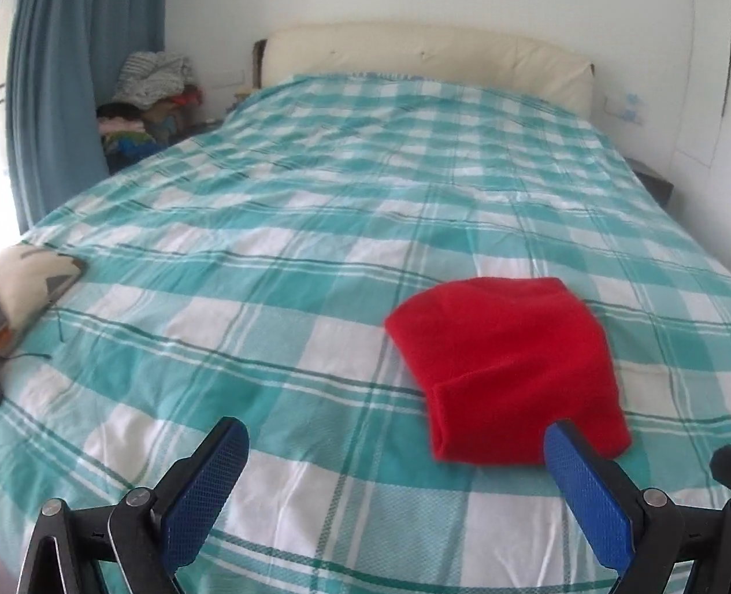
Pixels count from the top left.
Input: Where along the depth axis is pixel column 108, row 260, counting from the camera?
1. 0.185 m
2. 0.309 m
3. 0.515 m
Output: 3. 0.515 m
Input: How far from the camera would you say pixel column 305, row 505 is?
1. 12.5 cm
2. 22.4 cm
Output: 2. 22.4 cm
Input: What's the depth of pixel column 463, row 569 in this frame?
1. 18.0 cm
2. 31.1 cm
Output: 1. 18.0 cm
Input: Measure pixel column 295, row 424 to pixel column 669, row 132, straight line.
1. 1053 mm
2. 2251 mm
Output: 2. 2251 mm
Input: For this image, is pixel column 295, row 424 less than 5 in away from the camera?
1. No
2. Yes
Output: 1. No
